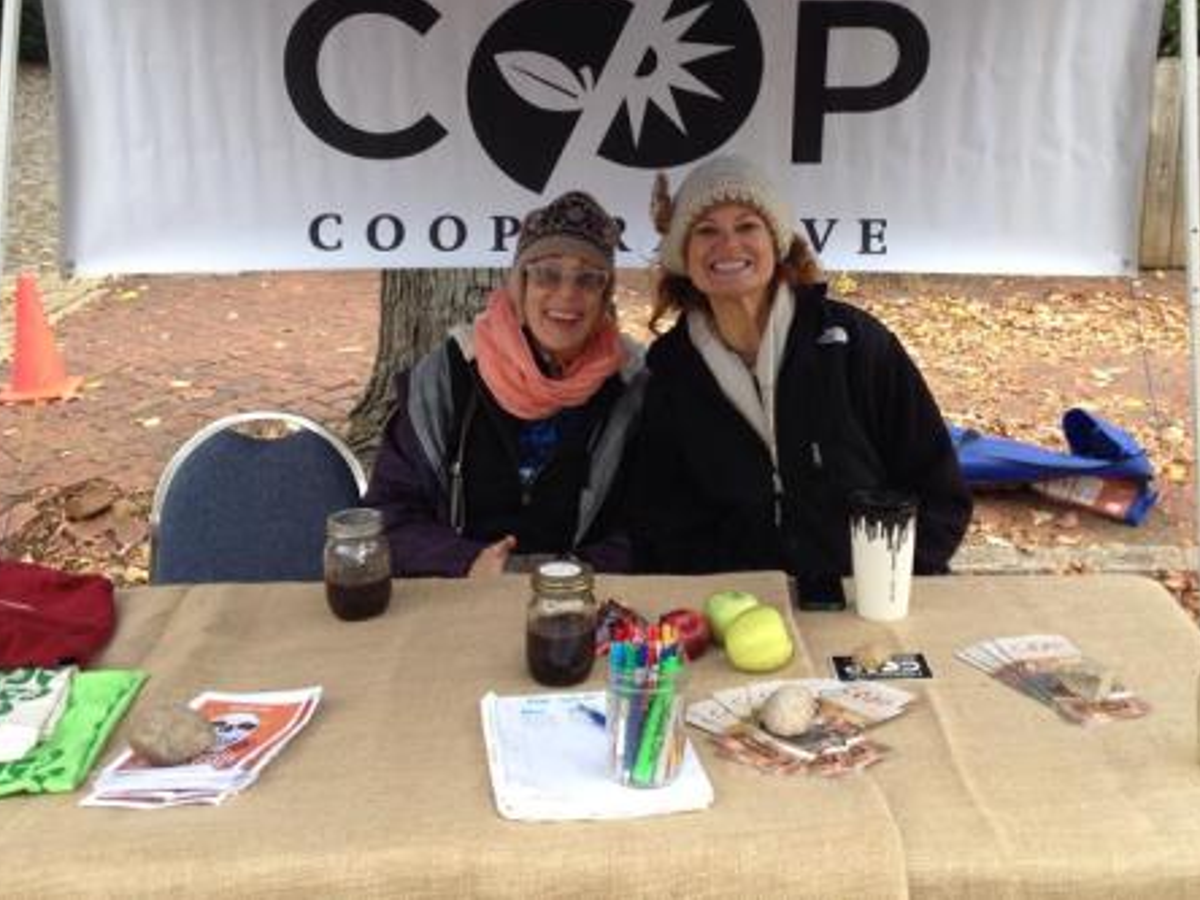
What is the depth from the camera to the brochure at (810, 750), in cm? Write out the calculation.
Opposite edges: (686, 710), (910, 710)
Actual span across the line of sight ≈ 30.8 cm
Span in pixels = 910 - 686 = 224 px
Focal length ≈ 1350 px
Depth = focal length * actual span / span in pixels = 1350 * 30.8 / 224 = 185.6 cm
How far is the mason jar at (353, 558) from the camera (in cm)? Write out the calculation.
Opposite edges: (351, 507), (362, 621)
Actual span across the line of sight ≈ 18.8 cm
Span in pixels = sqrt((362 - 351)^2 + (621 - 507)^2) = 115 px
Depth = focal length * actual span / span in pixels = 1350 * 18.8 / 115 = 220.7 cm
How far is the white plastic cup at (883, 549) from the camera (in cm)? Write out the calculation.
Opposite edges: (885, 493), (878, 623)
Actual span across the line of sight ≈ 21.3 cm
Span in pixels = sqrt((885 - 878)^2 + (623 - 493)^2) = 130 px
Depth = focal length * actual span / span in pixels = 1350 * 21.3 / 130 = 221.2 cm
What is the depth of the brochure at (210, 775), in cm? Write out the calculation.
Opposite edges: (81, 804), (321, 688)
Actual span across the line of sight ≈ 34.6 cm
Span in pixels = sqrt((321 - 81)^2 + (804 - 688)^2) = 267 px
Depth = focal length * actual span / span in pixels = 1350 * 34.6 / 267 = 174.9 cm
